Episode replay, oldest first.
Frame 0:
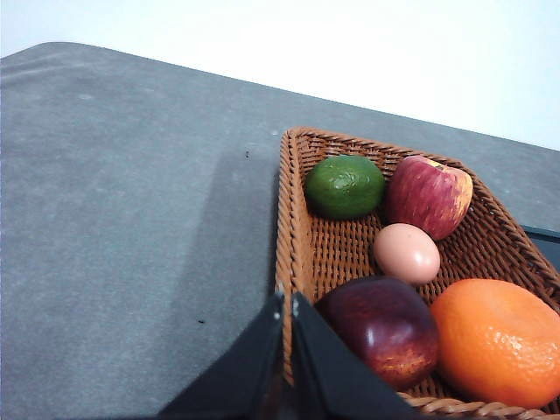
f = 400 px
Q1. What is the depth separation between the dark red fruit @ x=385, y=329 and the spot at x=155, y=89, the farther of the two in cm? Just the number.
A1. 37.8

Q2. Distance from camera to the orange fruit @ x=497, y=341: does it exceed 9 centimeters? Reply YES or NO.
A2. YES

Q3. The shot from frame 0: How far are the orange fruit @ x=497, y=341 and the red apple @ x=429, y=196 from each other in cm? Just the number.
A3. 15.0

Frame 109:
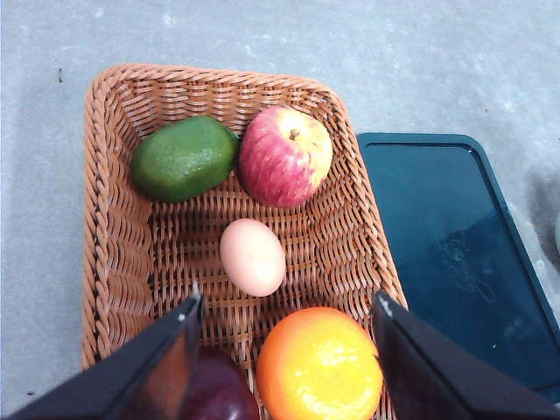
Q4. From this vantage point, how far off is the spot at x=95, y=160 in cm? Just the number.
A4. 25.3

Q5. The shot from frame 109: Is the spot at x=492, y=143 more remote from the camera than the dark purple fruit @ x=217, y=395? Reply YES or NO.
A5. YES

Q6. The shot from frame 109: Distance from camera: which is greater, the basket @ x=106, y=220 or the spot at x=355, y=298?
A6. spot at x=355, y=298

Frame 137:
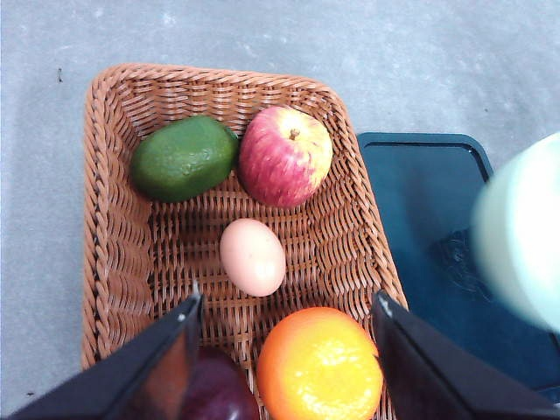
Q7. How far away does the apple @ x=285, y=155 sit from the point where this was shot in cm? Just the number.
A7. 27.8

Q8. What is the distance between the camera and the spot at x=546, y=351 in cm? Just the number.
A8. 36.2

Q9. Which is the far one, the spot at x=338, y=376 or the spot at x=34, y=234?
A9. spot at x=34, y=234

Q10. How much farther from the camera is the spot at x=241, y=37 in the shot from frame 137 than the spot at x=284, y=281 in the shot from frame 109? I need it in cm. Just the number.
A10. 11.7

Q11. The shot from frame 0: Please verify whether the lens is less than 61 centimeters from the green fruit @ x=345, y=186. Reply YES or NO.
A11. YES

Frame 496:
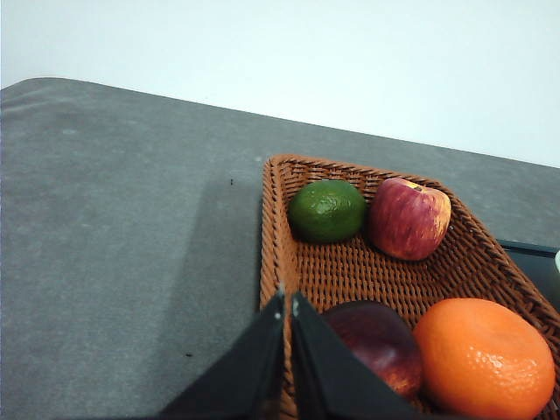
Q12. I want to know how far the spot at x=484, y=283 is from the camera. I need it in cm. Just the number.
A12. 31.6

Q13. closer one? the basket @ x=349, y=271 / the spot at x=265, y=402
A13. spot at x=265, y=402

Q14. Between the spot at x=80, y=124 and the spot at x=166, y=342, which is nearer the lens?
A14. spot at x=166, y=342

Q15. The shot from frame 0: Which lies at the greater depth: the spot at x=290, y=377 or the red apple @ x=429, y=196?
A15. red apple @ x=429, y=196

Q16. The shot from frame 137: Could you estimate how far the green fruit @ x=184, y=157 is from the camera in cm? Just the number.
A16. 27.2

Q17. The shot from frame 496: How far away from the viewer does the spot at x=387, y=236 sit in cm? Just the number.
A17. 35.4

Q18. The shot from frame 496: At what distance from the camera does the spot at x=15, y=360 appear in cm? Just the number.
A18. 22.8

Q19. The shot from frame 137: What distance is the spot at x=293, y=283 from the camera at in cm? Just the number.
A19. 31.2

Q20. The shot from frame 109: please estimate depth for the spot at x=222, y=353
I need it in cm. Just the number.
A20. 22.9

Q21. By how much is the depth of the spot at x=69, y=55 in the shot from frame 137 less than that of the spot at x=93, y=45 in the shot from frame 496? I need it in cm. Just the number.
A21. 29.4

